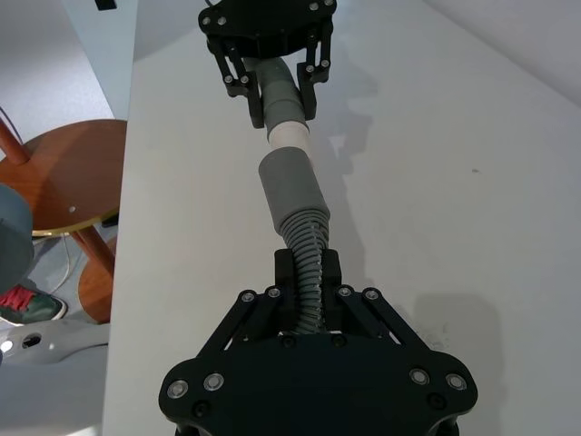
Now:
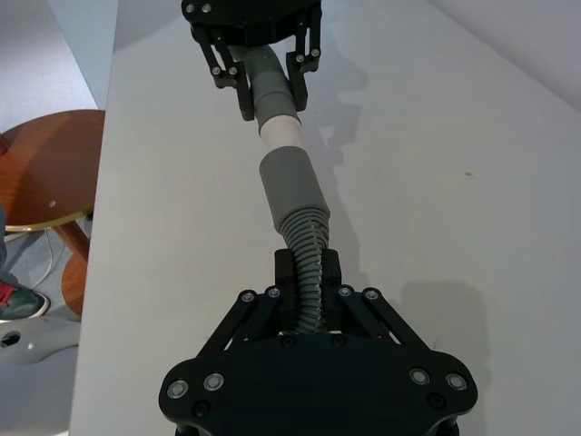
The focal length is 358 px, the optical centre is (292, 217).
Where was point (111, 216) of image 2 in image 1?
[134, 219]
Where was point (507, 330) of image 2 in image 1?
[513, 326]
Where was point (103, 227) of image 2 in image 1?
[126, 229]
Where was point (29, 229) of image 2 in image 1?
[50, 234]
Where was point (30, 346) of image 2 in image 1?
[51, 347]
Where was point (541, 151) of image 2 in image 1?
[547, 154]
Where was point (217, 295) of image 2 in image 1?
[235, 292]
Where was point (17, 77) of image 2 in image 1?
[37, 89]
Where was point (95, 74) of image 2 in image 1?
[113, 86]
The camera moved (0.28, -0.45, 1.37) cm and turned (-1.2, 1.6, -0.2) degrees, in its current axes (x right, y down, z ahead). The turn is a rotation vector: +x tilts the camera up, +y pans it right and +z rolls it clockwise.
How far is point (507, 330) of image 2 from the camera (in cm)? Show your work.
In image 1: (513, 326)
Lens distortion: small
With the camera's turn undone = (513, 326) rotated by (1.2, -1.6, 0.2) degrees = (498, 317)
Parallax in y = 317 − 330 = -13 px
Pixels from centre = 317 − 217 = 100 px
Depth = (focal length × move down − pixels from centre × move ahead) ÷ parallax = (358 × (-0.45) − 100 × 1.37) ÷ (-13) = (-161.1 − 137) ÷ (-13) = -298.1 ÷ (-13) = 22.9 cm
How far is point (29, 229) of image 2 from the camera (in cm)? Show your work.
In image 1: (50, 234)
Lens distortion: small
With the camera's turn undone = (50, 234) rotated by (1.2, -1.6, 0.2) degrees = (35, 226)
Parallax in x = 35 − 29 = 6 px, too small to triangulate
Depth by eye ≈ 64.3 cm
